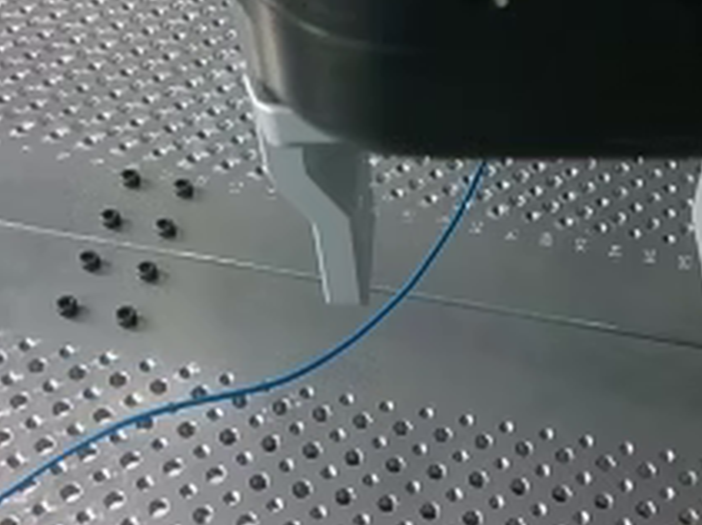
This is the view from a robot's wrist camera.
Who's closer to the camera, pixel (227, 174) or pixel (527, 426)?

Pixel (527, 426)

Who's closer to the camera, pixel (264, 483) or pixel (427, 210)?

Pixel (264, 483)

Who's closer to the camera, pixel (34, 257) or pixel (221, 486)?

Pixel (221, 486)

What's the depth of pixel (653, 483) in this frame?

About 47.4 centimeters

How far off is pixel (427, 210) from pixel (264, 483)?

About 18.6 centimeters

